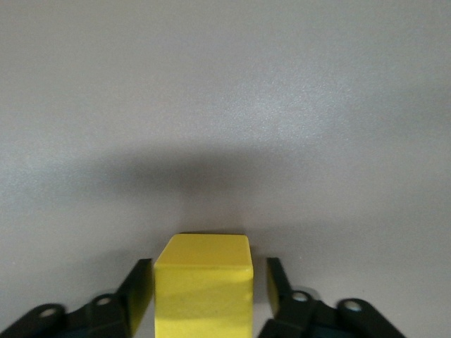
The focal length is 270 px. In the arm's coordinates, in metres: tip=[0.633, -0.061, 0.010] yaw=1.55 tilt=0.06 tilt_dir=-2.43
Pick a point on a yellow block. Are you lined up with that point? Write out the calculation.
Yellow block: at (203, 282)
Spot straight below the gripper: (209, 269)
Error right in the image ≈ 0.001 m
Error up in the image ≈ 0.008 m, ignoring height (the point only appears below the landing spot because of the viewpoint)
Image right, in the arm's axes = (cos(yaw), sin(yaw)) = (cos(1.55), sin(1.55)) = (0.021, 1.000)
Image up, in the arm's axes = (-sin(yaw), cos(yaw)) = (-1.000, 0.021)
Move = error right * image right + error up * image up = 0.001 * (0.021, 1.000) + 0.008 * (-1.000, 0.021) = (-0.008, 0.001) m
Goal = tip + move = (0.633, -0.061) + (-0.008, 0.001) = (0.625, -0.060) m
Length of the move = sqrt((-0.008)^2 + 0.001^2) = 0.008 m
Lined up (within 0.02 m)? 0.008 < 0.02, so yes
